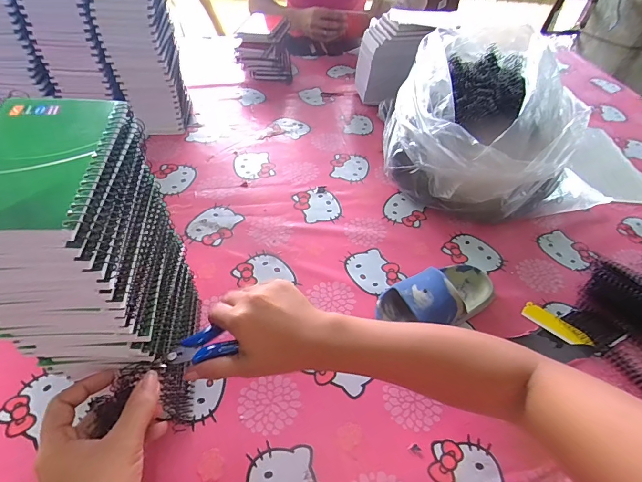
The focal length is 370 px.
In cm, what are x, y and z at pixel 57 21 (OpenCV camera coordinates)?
(-41.0, -34.1, 57.3)

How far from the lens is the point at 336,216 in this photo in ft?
2.00

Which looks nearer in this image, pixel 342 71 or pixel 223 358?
pixel 223 358

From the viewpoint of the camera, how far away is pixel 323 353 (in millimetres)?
324

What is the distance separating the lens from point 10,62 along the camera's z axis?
0.59 m

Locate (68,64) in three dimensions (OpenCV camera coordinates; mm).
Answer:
(-423, -296, 617)

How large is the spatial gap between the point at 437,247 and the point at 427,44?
0.39 m

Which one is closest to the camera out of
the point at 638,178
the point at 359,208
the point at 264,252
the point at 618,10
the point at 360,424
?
the point at 360,424

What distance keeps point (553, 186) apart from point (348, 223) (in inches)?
14.33

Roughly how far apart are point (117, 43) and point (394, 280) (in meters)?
0.59

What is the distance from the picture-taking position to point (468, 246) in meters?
0.58

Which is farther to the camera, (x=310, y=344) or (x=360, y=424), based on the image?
(x=360, y=424)

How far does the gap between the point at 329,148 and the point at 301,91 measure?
0.24 metres

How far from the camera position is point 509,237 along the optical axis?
1.926 feet

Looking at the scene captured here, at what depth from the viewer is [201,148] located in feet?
2.34

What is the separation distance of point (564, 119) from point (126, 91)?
753 millimetres

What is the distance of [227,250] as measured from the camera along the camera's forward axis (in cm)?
55.1

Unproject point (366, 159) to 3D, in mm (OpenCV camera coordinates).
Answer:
(90, -161, 724)

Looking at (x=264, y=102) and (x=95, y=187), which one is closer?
(x=95, y=187)

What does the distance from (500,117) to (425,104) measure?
0.377 feet

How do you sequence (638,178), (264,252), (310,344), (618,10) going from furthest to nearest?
1. (618,10)
2. (638,178)
3. (264,252)
4. (310,344)

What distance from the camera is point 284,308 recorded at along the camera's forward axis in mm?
330

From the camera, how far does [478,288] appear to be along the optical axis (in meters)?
0.51
